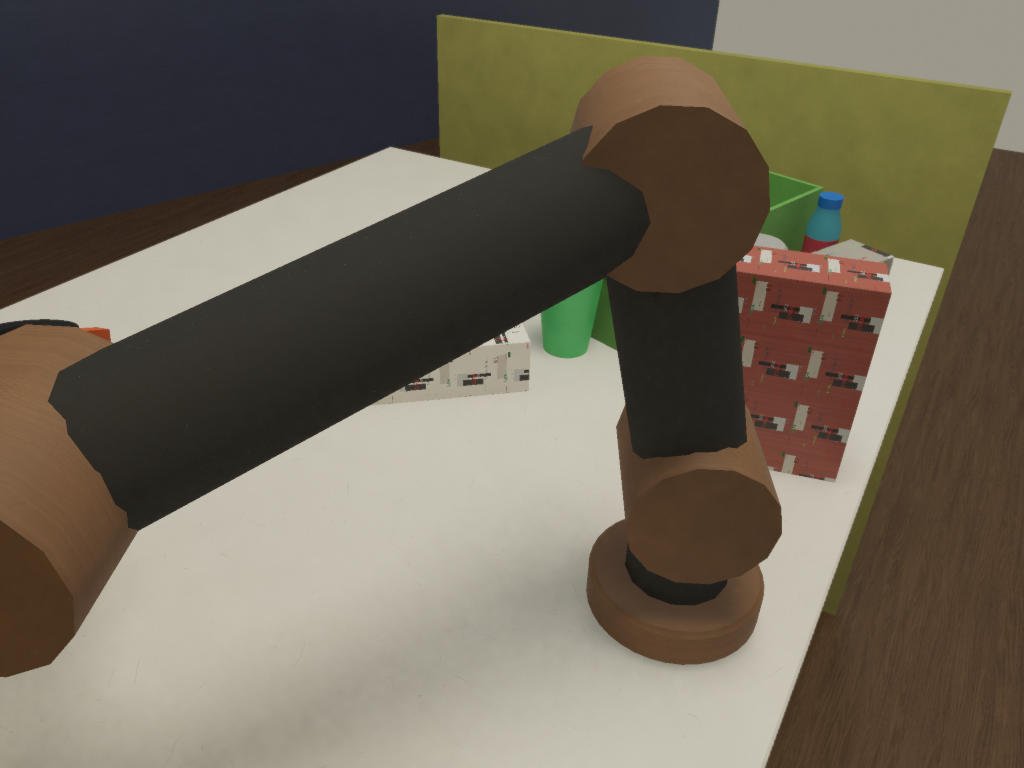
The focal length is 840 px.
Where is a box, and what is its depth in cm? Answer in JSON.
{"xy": [807, 351], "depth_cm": 73.7}
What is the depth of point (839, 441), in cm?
77.4
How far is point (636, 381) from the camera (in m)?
0.53
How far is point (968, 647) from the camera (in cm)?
176.8
